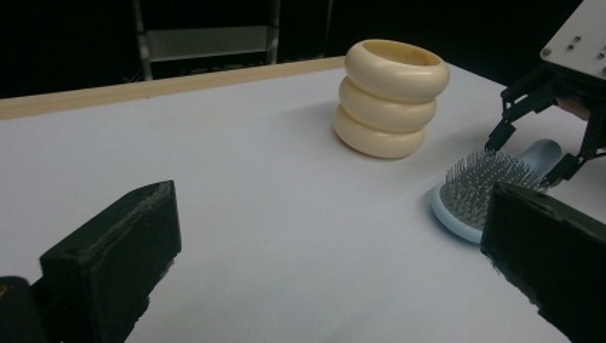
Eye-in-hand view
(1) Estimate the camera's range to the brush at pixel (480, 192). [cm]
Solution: 25.8 cm
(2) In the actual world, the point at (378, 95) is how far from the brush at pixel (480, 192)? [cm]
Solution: 12.2 cm
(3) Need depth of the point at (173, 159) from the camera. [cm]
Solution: 28.5 cm
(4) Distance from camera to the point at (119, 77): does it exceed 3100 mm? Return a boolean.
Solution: False
